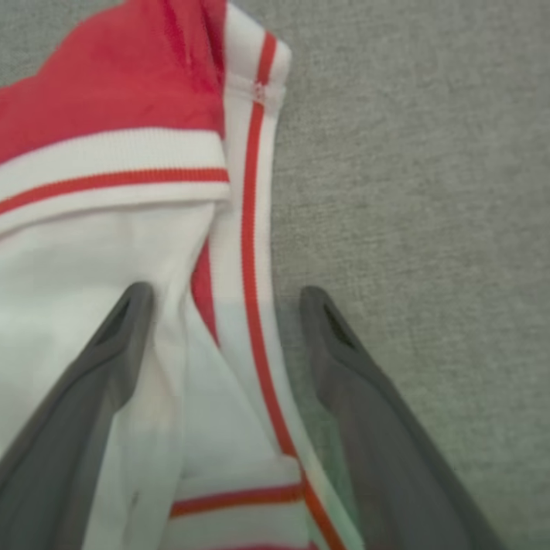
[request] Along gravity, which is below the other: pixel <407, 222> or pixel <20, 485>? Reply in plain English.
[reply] Pixel <407, 222> is lower.
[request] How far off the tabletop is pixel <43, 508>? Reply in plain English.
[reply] Its height is 40mm.
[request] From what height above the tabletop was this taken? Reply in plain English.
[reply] The camera is at 97mm.
